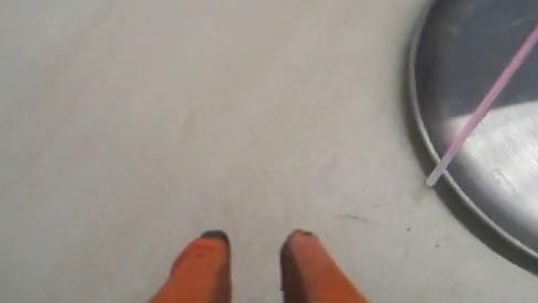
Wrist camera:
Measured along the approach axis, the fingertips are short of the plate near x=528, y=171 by 20.7 centimeters.
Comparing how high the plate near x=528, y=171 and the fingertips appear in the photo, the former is higher.
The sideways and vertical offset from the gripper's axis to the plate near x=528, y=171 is 16.8 centimeters to the right and 7.4 centimeters down.
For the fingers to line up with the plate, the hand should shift 16.8 centimeters to the right.
